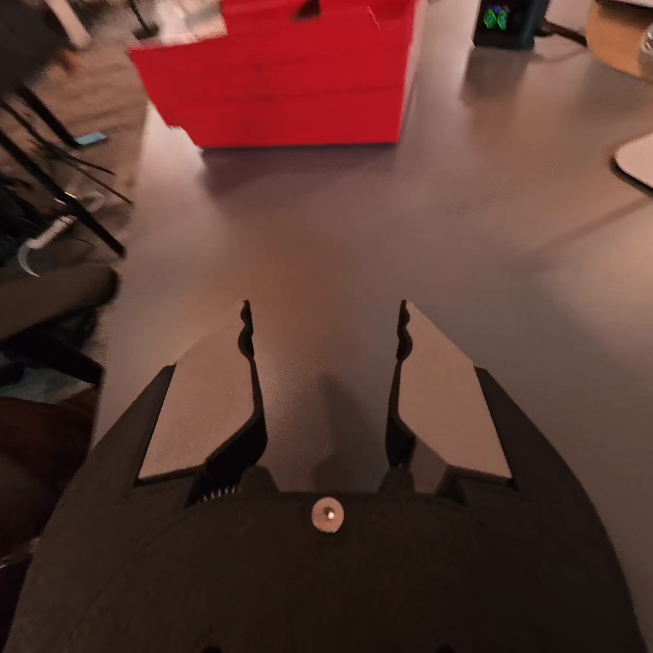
<question>Tell me how far into the scene the spot at pixel x=345, y=417 sits, measured from the camera.</question>
<answer>The depth is 169 millimetres.</answer>
<question>What depth does the camera see the grey table at pixel x=353, y=219 at?</question>
<answer>Depth: 254 millimetres.</answer>
<question>From the camera, how far is the red box at pixel x=282, y=81?</question>
<answer>I'd estimate 261 millimetres.</answer>
<question>The spot at pixel x=641, y=39 farther than the spot at pixel x=535, y=465 by?</question>
<answer>The spot at pixel x=641, y=39 sits 104 millimetres further back.</answer>
<question>Range to the spot at pixel x=97, y=625?</question>
<answer>Its depth is about 38 millimetres.</answer>
<question>Find the depth of the spot at pixel x=315, y=437.</question>
<answer>166 millimetres from the camera.</answer>
